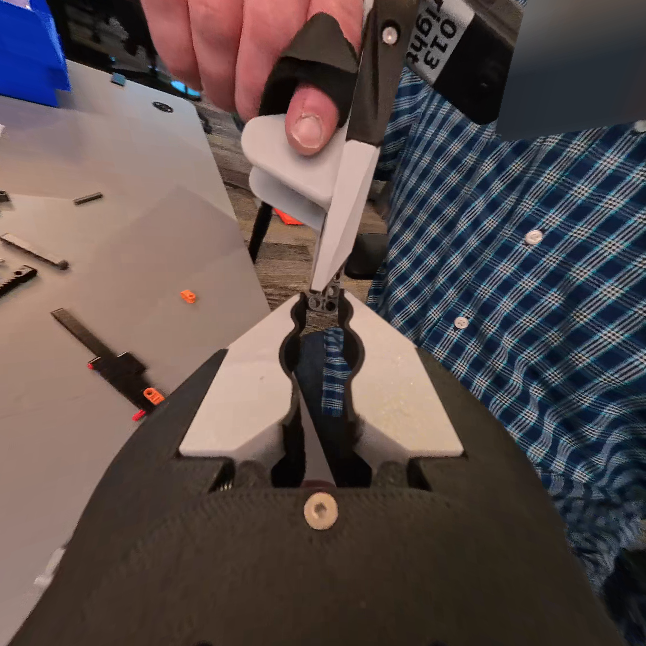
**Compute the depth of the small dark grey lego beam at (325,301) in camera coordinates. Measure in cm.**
Approx. 14 cm

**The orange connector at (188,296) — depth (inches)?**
Approx. 11 in

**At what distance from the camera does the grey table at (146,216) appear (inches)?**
Approx. 13 in

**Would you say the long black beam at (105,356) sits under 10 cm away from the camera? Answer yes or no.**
No

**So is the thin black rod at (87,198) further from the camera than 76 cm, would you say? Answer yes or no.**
No

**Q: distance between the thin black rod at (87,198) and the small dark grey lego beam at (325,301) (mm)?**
Approx. 347 mm

